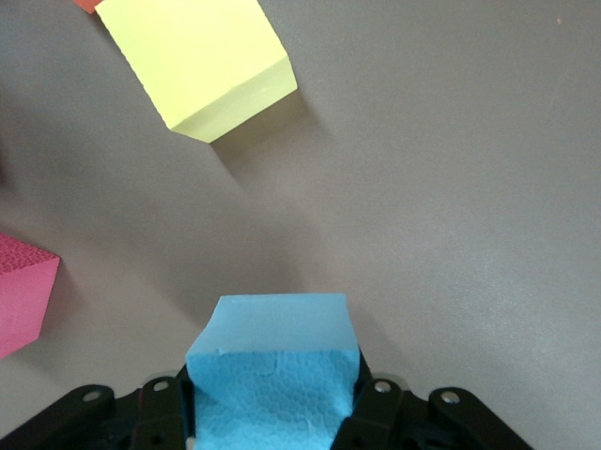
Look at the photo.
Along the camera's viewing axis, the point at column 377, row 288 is 22 cm out.
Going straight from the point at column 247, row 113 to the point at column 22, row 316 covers 18 cm.
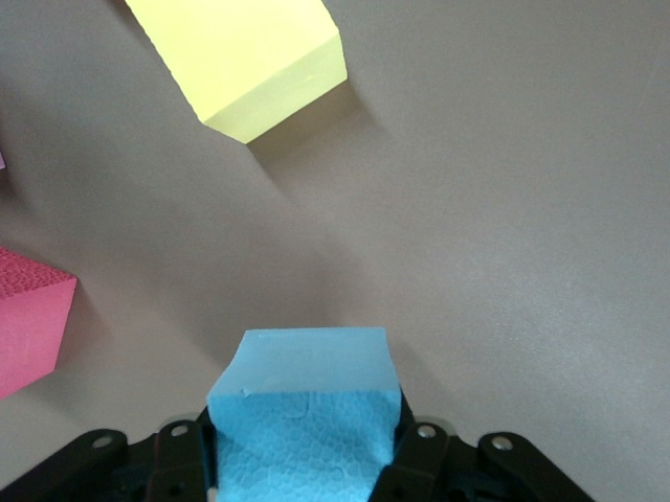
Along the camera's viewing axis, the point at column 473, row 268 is 21 cm out.
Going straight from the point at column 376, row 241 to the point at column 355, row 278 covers 2 cm.
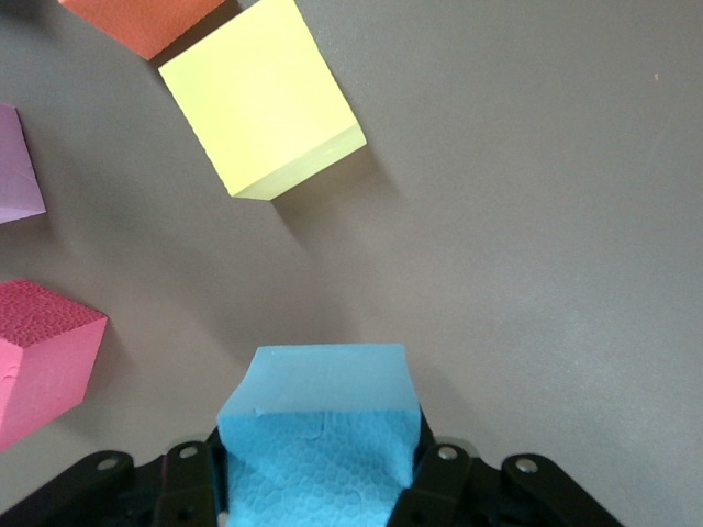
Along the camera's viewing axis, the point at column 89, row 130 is 24 cm out.
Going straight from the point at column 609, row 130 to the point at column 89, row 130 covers 28 cm.
